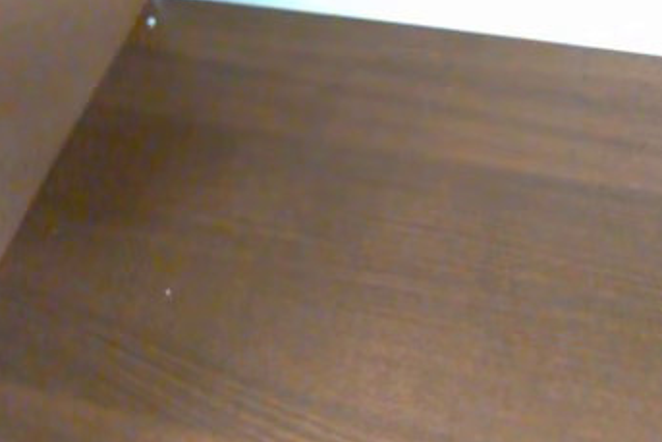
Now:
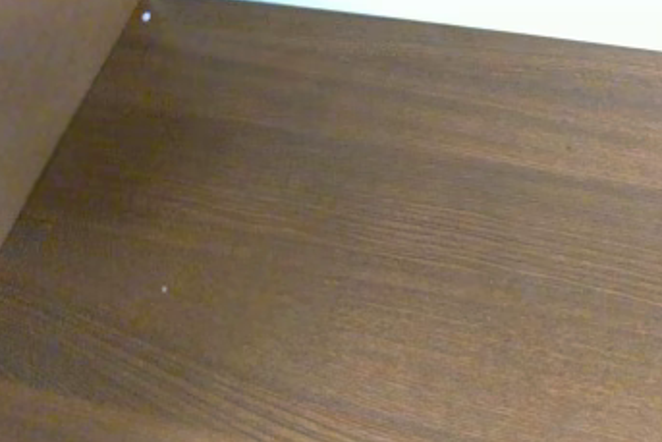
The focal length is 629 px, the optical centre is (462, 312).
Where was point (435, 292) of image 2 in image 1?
[437, 296]
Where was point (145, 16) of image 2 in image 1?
[150, 21]
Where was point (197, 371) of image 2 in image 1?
[201, 374]
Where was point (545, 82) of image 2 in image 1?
[548, 86]
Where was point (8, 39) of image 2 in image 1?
[15, 44]
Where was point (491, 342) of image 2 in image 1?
[493, 346]
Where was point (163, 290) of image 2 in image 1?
[166, 293]
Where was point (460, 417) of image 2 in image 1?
[462, 421]
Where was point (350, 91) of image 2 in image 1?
[353, 96]
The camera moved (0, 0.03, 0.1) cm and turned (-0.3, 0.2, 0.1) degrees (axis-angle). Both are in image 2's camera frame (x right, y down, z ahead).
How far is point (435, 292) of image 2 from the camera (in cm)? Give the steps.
In image 1: (437, 296)
Lens distortion: small
Corrected for the turn = (437, 296) rotated by (0.3, -0.2, -0.1) degrees = (435, 293)
Disparity in y = 293 - 292 = 1 px, too small to triangulate
Depth ≈ 50.1 cm
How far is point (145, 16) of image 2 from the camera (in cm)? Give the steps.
In image 1: (150, 21)
Lens distortion: small
Corrected for the turn = (150, 21) rotated by (0.3, -0.2, -0.1) degrees = (146, 17)
Disparity in x = 146 - 145 = 1 px, too small to triangulate
Depth ≈ 64.8 cm
